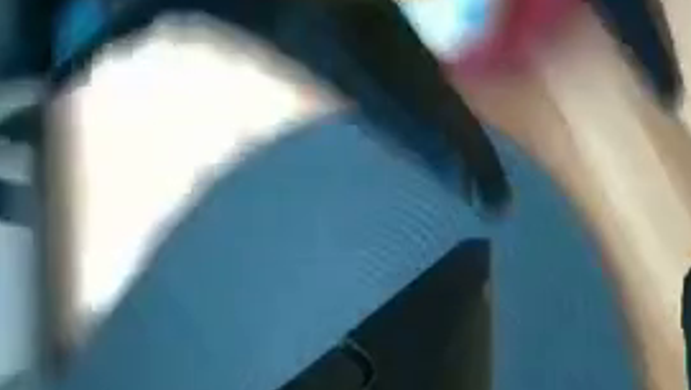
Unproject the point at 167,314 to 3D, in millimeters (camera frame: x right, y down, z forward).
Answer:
(-102, 70, 529)

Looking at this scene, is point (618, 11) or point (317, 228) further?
point (317, 228)

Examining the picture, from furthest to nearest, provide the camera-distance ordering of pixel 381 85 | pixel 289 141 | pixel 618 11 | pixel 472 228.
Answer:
pixel 289 141
pixel 472 228
pixel 381 85
pixel 618 11

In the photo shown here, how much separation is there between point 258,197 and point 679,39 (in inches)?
10.48

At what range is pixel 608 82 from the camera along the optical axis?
0.365 m

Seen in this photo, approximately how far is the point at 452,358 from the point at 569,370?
10.89 inches

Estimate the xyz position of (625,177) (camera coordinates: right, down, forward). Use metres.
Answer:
(0.120, -0.007, 0.342)

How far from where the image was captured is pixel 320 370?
71 mm

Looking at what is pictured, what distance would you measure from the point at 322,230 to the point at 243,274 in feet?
0.199

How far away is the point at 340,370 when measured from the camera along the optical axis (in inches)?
2.77

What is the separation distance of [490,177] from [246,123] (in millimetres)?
392

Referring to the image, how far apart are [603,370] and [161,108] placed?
403 mm

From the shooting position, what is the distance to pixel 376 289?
42.0 cm

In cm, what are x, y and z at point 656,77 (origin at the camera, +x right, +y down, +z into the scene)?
(5.6, -2.1, 14.2)

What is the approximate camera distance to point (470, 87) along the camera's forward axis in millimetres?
424

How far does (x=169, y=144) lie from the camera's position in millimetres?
600

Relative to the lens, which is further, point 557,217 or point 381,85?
point 557,217

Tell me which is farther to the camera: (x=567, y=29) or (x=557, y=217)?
(x=567, y=29)

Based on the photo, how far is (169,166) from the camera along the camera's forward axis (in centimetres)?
58.9

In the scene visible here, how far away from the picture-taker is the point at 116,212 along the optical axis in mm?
616

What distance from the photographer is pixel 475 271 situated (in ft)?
0.303

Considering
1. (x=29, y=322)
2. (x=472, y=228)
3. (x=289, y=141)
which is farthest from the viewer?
(x=29, y=322)

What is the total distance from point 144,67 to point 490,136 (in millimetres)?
348
